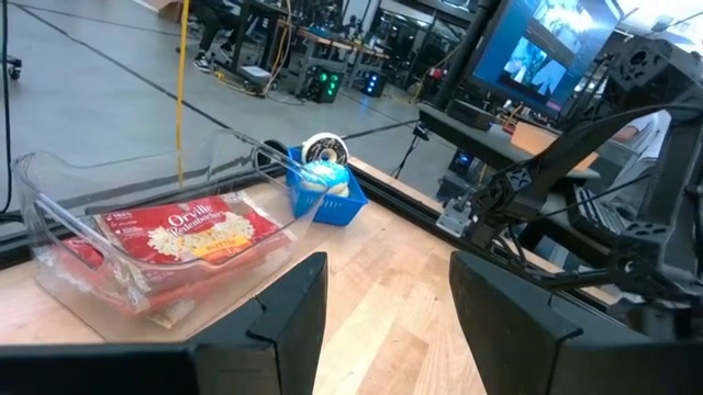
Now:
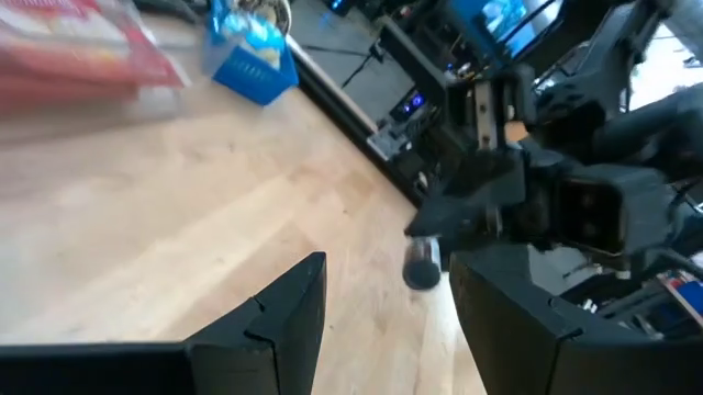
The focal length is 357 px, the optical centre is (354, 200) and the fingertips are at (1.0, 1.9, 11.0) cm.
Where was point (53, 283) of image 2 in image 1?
out of view
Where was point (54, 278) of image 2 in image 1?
out of view
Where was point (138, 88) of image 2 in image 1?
[265, 255]
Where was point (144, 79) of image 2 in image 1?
[268, 249]
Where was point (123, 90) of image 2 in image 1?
[257, 261]
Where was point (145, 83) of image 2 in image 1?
[269, 251]
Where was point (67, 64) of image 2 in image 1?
[226, 259]
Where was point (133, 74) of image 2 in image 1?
[260, 248]
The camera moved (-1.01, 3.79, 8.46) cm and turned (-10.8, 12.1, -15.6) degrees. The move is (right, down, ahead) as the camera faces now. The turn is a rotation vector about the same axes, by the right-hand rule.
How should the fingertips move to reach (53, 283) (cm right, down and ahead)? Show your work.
In image 1: out of view, so can't triangulate
Depth by eye ≈ 18.1 cm
Right of the camera ≈ -15.5 cm
Down from the camera ≈ 4.3 cm
Offset = (right, down, depth) - fingertips = (-15.5, 4.3, 18.1) - (1.0, 1.9, 11.0) = (-16.5, 2.4, 7.1) cm
Between the fingers? no
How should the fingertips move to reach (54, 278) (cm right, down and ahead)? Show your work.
In image 1: out of view, so can't triangulate
Depth by eye ≈ 18.3 cm
Right of the camera ≈ -15.6 cm
Down from the camera ≈ 4.0 cm
Offset = (right, down, depth) - fingertips = (-15.6, 4.0, 18.3) - (1.0, 1.9, 11.0) = (-16.6, 2.1, 7.3) cm
Between the fingers? no
